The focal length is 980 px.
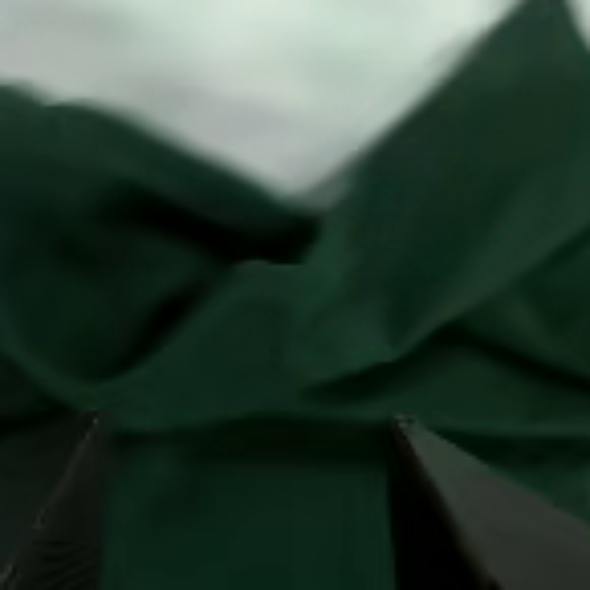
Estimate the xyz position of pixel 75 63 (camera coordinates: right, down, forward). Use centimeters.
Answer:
(-6.8, -7.2, 30.0)

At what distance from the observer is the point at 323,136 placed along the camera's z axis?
0.350m

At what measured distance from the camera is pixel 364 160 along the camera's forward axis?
0.354 metres

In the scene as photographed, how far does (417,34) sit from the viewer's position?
14.19 inches

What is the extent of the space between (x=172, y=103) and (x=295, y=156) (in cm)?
5.0

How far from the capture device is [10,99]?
0.944 ft

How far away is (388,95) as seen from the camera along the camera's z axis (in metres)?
0.360

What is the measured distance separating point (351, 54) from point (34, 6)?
114 mm

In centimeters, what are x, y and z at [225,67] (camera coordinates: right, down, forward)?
(-2.3, -7.6, 32.6)

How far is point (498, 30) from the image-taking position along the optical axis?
0.376 meters

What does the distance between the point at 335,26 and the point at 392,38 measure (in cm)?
2.5

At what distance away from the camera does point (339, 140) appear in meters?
0.354

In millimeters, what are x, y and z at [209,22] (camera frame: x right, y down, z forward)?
(-28, -89, 320)

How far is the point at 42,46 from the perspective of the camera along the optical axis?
29.4 centimetres

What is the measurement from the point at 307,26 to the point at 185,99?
52 mm

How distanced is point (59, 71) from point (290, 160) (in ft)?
0.289

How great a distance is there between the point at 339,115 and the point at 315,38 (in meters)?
0.029

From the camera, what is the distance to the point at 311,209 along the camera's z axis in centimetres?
34.4
